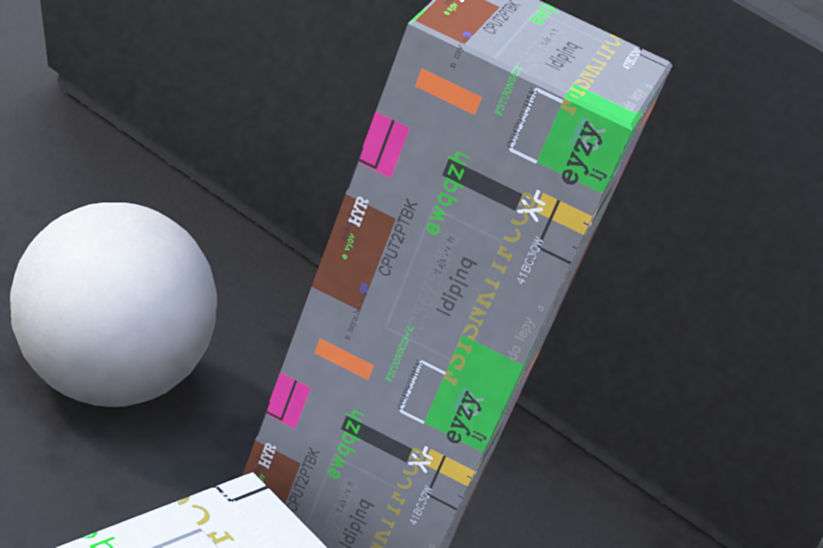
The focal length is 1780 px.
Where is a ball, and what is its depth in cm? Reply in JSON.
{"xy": [113, 304], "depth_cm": 46.7}
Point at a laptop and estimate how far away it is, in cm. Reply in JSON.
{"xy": [663, 271], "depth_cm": 47.9}
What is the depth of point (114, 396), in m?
0.48
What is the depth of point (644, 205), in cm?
46.7
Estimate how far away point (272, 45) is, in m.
0.53
